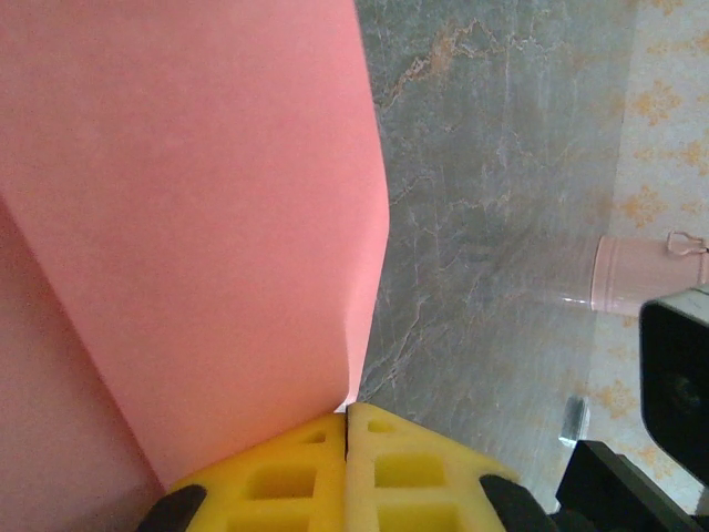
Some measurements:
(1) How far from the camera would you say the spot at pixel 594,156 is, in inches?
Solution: 15.4 inches.
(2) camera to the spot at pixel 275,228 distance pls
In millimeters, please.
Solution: 71 millimeters.
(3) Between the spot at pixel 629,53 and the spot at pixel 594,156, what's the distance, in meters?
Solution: 0.247 meters.
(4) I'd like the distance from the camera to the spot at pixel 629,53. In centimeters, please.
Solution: 53.0 centimeters.
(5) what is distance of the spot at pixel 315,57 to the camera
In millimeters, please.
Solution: 76 millimeters.
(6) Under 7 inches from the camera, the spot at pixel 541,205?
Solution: No.
